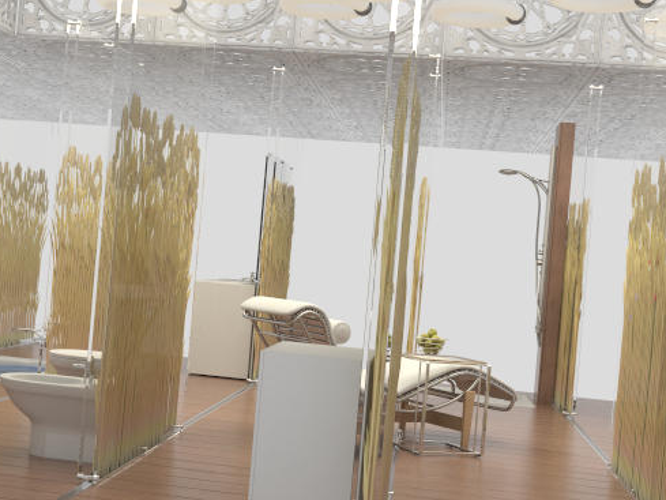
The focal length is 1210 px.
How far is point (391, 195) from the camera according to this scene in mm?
3890

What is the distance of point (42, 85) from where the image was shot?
11378mm

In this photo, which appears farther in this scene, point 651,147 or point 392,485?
point 651,147

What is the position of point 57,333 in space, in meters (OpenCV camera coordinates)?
(-1.96, 0.59, 8.45)

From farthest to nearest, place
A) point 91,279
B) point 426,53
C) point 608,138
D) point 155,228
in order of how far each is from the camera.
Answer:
1. point 608,138
2. point 91,279
3. point 155,228
4. point 426,53

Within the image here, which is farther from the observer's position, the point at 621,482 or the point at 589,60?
the point at 589,60

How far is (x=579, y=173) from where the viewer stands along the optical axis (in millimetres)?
10001

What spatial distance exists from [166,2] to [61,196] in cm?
300

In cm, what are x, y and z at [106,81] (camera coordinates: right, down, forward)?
(-174, -130, 917)

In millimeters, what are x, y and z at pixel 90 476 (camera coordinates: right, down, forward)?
(-1050, 982, 5163)

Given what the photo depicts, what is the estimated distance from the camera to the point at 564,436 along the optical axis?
27.7ft

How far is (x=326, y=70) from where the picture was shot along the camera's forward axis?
1109cm

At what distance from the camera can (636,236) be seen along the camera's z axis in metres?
6.83

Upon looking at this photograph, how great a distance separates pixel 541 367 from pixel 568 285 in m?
0.83

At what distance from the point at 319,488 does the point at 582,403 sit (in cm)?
714

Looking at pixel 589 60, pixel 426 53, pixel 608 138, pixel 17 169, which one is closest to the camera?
pixel 426 53

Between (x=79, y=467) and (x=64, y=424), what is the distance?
0.58m

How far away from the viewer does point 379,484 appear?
12.3ft

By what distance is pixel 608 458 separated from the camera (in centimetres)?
761

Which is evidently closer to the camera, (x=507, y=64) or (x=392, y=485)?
(x=392, y=485)

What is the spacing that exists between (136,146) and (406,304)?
1389 mm

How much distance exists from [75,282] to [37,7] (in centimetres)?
296

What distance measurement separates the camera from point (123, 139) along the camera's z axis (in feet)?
16.9
